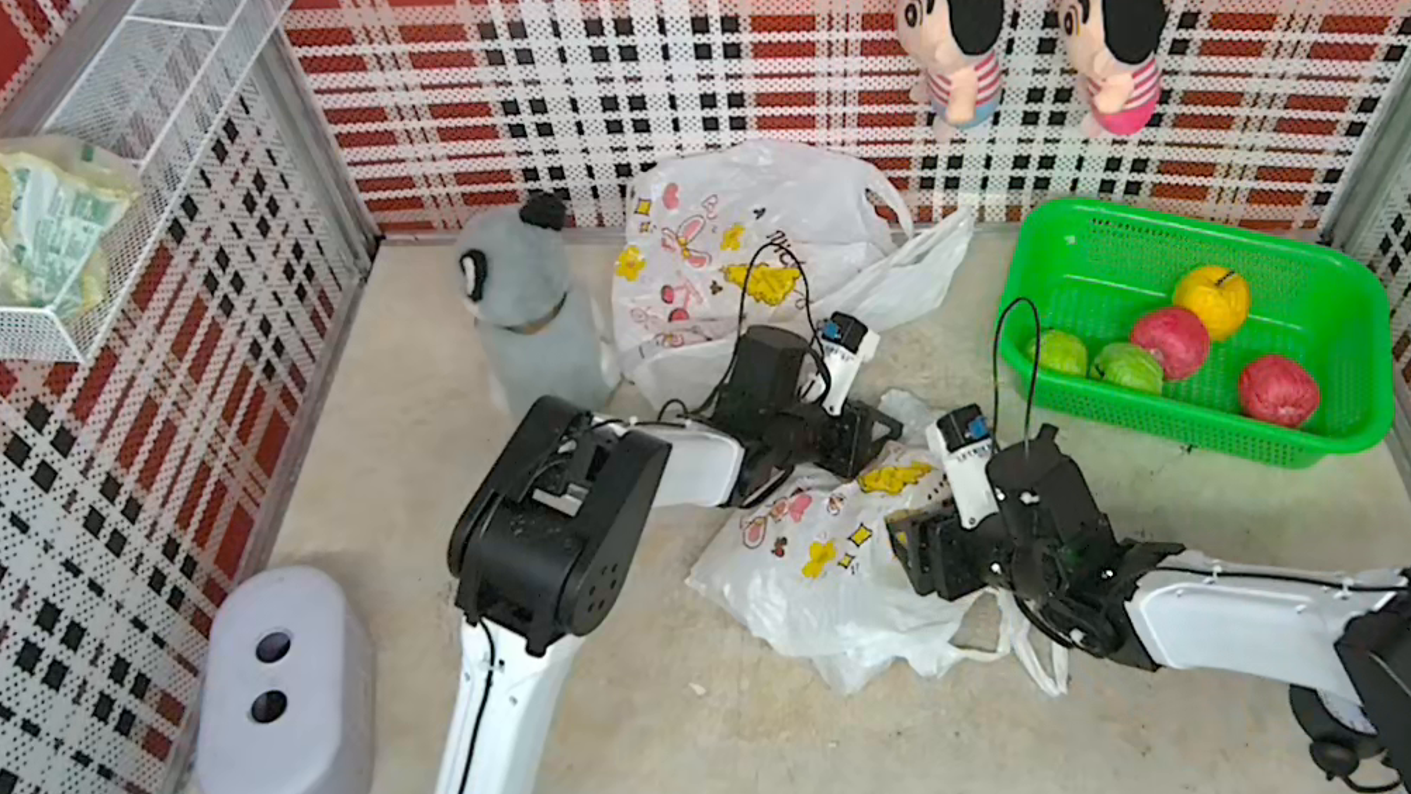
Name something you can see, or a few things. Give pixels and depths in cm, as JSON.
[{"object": "blue-dressed hanging doll", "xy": [951, 6], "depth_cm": 92.5}, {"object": "pink-dressed hanging doll", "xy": [1113, 16], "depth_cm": 94.0}]
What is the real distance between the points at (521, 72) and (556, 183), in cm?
16.7
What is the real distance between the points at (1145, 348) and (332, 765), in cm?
81.3
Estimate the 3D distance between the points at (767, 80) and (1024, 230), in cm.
32.7
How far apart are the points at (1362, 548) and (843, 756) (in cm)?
53.3
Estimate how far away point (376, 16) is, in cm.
104.5
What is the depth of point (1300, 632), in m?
0.537
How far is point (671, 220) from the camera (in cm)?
114.6
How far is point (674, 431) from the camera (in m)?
0.749
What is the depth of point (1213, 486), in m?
1.031
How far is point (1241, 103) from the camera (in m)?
1.149
